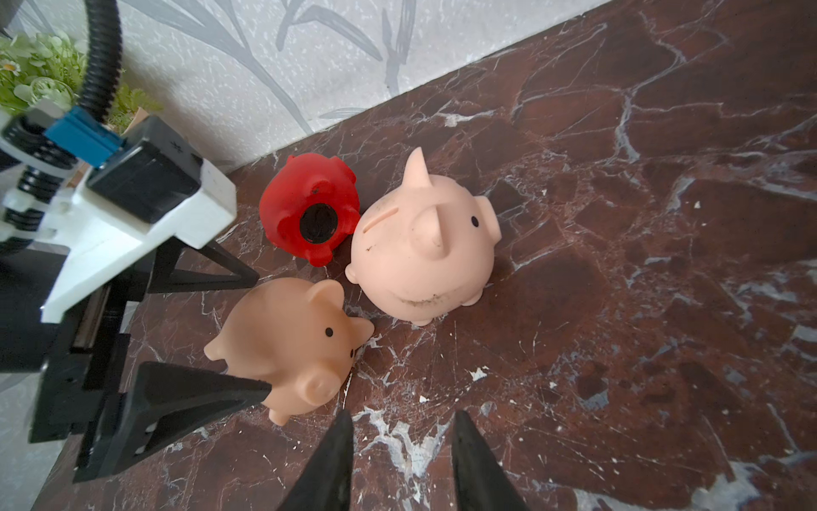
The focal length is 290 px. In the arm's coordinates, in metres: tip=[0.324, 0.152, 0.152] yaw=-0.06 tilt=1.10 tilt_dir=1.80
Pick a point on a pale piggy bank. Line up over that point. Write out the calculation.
Pale piggy bank: at (421, 247)
Going straight down, the gripper lands at: (501, 439)
Error right in the picture ~ -0.011 m
Error up in the picture ~ 0.095 m
Picture right, in the arm's axes = (cos(yaw), sin(yaw)) = (cos(-0.06), sin(-0.06)) = (0.998, -0.060)
Picture up, in the arm's axes = (-sin(yaw), cos(yaw)) = (0.060, 0.998)
Move = error right * picture right + error up * picture up = -0.011 * (0.998, -0.060) + 0.095 * (0.060, 0.998) = (-0.005, 0.095) m
New position = tip + move = (0.324, 0.152) + (-0.005, 0.095) = (0.319, 0.247) m
Length of the move = sqrt((-0.005)**2 + 0.095**2) = 0.095 m
Already lined up (within 0.02 m)? 0.095 >= 0.02, so no
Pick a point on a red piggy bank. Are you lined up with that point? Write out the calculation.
Red piggy bank: at (309, 203)
Going straight down, the gripper lands at: (501, 439)
Error right in the picture ~ -0.144 m
Error up in the picture ~ 0.199 m
Picture right, in the arm's axes = (cos(yaw), sin(yaw)) = (cos(-0.06), sin(-0.06)) = (0.998, -0.060)
Picture up, in the arm's axes = (-sin(yaw), cos(yaw)) = (0.060, 0.998)
Move = error right * picture right + error up * picture up = -0.144 * (0.998, -0.060) + 0.199 * (0.060, 0.998) = (-0.132, 0.207) m
New position = tip + move = (0.324, 0.152) + (-0.132, 0.207) = (0.192, 0.359) m
Length of the move = sqrt((-0.132)**2 + 0.207**2) = 0.246 m
Lined up (within 0.02 m)? 0.246 >= 0.02, so no
